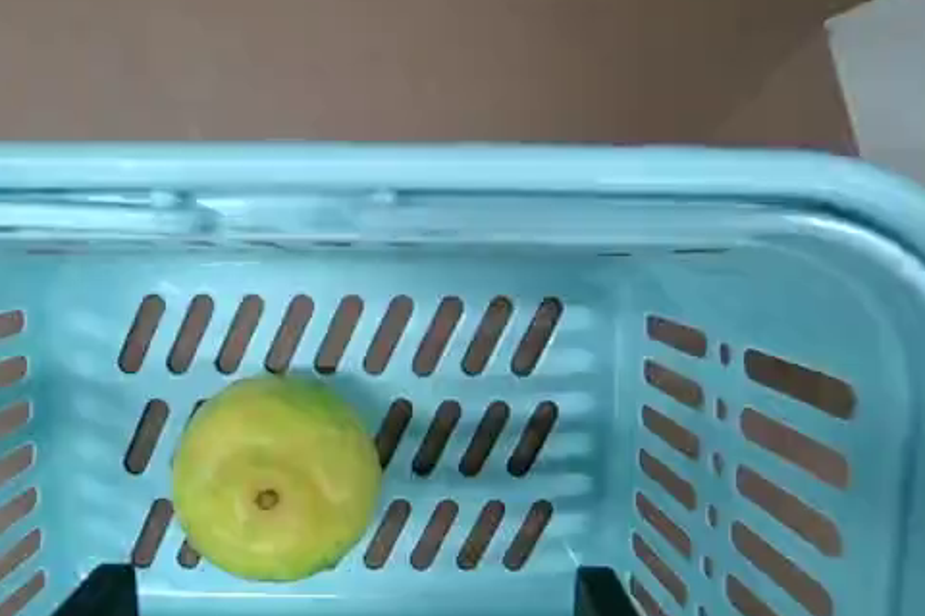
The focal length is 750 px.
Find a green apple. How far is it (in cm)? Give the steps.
Position in the image: (276, 476)
Edge pixels: (172, 478), (380, 478)
Size in the image = 380 - 172 = 208 px
Real size ~ 7.9 cm
Depth = focal length * real size / size in the image = 750 * 7.9 / 208 = 28.5 cm
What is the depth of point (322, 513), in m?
0.28
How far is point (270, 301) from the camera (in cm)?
33.0
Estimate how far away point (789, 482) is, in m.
0.22
